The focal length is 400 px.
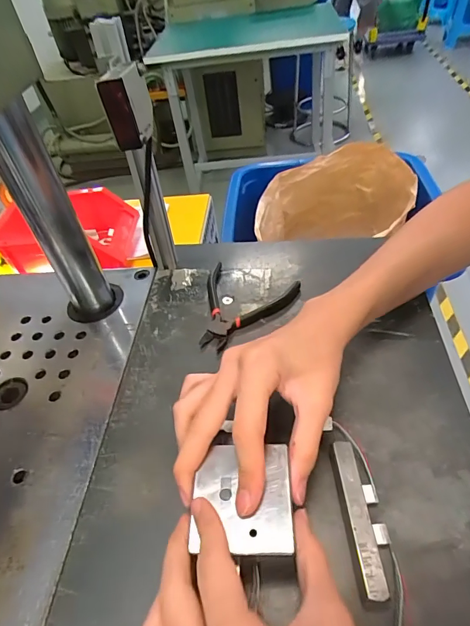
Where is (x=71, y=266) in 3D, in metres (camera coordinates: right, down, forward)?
(-0.164, -0.047, 0.402)

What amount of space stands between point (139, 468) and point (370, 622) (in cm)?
18.4

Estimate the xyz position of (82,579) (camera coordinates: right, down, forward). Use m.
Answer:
(-0.100, 0.176, 0.265)

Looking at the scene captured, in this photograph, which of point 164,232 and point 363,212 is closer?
point 164,232

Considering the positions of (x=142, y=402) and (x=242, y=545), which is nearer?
(x=242, y=545)

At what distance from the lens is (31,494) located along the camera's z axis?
309 mm

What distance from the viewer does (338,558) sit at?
0.867ft

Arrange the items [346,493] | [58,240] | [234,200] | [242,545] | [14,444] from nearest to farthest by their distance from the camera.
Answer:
[242,545]
[346,493]
[14,444]
[58,240]
[234,200]

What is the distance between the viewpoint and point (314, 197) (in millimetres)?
994

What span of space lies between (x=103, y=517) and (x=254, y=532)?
125 millimetres

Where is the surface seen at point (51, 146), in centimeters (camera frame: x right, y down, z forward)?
(-107.6, -98.0, 235.7)

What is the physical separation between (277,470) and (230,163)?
240.2cm

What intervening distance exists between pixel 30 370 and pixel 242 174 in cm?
76.8

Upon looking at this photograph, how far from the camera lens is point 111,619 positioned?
0.248m

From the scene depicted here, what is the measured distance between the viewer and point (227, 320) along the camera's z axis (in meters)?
0.402

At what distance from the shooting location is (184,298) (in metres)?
0.445

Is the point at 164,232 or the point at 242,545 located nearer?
the point at 242,545

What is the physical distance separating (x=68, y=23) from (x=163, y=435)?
2.486 metres

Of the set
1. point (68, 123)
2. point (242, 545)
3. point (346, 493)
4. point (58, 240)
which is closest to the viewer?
point (242, 545)

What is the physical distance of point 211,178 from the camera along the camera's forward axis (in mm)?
2596

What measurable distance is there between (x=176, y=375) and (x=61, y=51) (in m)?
2.698

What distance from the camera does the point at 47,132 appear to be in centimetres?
226.1

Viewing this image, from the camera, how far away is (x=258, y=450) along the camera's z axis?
0.794ft
